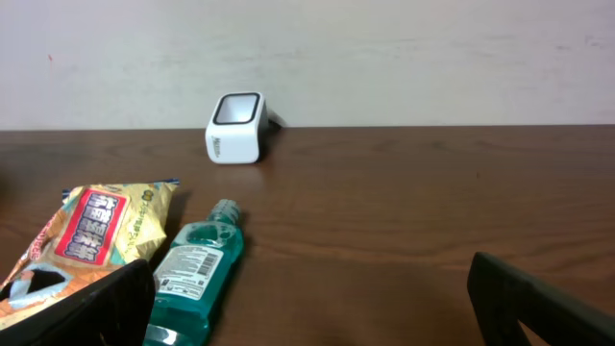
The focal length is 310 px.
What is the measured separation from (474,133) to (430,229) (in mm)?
265

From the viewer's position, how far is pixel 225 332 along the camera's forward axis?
25.7cm

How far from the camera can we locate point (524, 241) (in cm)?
30.7

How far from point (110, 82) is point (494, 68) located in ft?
2.353

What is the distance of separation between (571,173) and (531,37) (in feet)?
0.701

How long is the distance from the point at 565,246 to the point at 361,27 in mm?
399

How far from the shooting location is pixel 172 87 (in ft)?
2.027

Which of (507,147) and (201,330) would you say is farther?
(507,147)

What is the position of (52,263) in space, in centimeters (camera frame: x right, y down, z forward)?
(-21.9, 8.0, 26.8)

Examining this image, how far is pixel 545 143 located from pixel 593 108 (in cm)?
11.8

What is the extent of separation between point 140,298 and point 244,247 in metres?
0.258

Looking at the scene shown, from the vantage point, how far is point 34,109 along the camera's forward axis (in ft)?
2.335

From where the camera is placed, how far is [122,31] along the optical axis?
578mm

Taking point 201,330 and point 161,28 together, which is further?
point 161,28

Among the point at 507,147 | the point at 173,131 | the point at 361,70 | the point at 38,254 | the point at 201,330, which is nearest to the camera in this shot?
the point at 201,330

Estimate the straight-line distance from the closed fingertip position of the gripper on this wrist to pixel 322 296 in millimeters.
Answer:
198

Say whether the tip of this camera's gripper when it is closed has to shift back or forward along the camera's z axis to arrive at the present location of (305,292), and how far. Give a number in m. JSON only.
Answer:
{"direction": "forward", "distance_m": 0.188}

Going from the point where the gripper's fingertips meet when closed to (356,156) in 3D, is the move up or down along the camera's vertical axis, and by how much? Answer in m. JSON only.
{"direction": "up", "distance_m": 0.059}

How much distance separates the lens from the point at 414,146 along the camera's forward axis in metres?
0.497

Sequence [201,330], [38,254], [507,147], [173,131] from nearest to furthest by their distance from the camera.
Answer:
1. [201,330]
2. [38,254]
3. [507,147]
4. [173,131]

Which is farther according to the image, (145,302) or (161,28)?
(161,28)

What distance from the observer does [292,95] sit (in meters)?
0.579

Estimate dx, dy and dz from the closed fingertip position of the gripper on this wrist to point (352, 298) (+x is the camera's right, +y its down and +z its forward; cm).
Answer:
(4.2, 7.6, 17.8)

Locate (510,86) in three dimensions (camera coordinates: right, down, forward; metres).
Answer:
(0.334, -0.137, 0.502)

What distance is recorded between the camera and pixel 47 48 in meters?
0.626

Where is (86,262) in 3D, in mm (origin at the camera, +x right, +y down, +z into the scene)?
(-204, 85, 289)

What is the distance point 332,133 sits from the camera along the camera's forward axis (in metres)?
0.571
